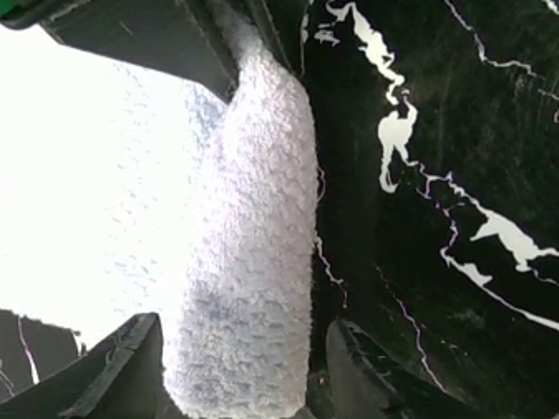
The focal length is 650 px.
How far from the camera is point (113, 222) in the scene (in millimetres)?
207

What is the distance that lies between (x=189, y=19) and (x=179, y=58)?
0.013m

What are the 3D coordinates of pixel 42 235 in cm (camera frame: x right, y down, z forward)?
(-8.4, 0.9, 22.4)

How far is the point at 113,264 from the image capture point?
20.9cm

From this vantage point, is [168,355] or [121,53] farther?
[168,355]

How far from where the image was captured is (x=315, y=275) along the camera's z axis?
0.613 ft

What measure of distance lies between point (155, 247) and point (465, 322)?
0.307 ft

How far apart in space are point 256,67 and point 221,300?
5.7cm

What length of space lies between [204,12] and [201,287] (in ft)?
0.224

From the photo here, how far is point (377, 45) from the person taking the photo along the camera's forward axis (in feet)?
0.566

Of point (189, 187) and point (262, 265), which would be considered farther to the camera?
point (189, 187)

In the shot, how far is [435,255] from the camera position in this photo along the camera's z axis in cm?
16.8

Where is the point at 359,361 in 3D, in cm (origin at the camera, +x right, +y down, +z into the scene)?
(1.4, 2.7, 11.4)

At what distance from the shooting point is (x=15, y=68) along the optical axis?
8.78 inches

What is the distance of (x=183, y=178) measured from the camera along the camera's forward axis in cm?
19.1

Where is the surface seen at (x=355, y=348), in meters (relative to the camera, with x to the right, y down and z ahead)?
(0.014, 0.026, 0.121)

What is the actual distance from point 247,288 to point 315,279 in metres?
0.032

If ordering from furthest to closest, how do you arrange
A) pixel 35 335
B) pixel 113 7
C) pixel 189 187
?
pixel 35 335 > pixel 189 187 > pixel 113 7

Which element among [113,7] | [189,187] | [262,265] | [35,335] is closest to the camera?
[113,7]

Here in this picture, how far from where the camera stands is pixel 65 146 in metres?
0.215

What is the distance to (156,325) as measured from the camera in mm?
149

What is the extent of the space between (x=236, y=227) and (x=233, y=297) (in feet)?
0.057

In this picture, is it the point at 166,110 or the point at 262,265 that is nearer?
the point at 262,265
